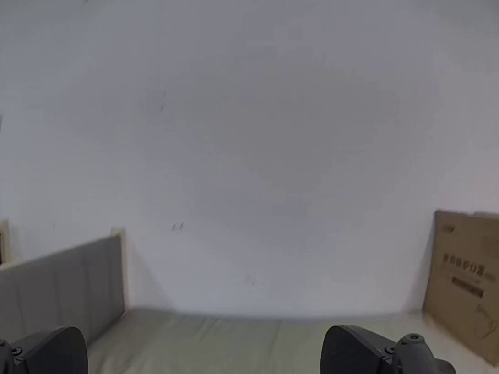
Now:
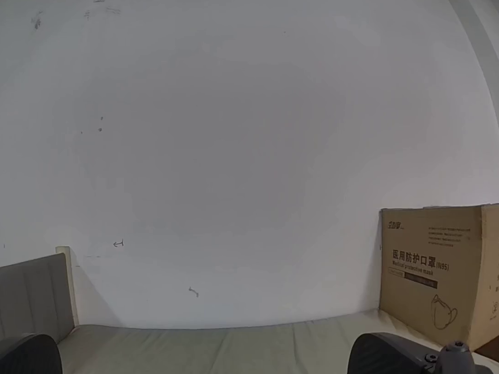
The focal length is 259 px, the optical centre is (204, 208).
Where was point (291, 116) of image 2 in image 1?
[358, 109]
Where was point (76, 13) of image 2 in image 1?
out of view
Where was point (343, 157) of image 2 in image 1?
[405, 155]
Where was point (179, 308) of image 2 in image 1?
[234, 295]
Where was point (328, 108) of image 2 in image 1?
[393, 103]
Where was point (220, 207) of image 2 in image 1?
[284, 196]
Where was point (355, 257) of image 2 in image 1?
[407, 257]
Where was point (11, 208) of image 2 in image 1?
[62, 186]
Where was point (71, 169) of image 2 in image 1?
[129, 149]
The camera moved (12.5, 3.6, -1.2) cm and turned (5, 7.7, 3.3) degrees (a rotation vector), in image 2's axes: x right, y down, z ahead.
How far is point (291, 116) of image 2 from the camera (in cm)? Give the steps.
Same point in image 1: (358, 109)
Lens distortion: too large to triangulate
Depth by eye ~ 111.7 cm
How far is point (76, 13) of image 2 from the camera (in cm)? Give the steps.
Same point in image 1: out of view, so can't triangulate
Depth by eye ~ 119.1 cm
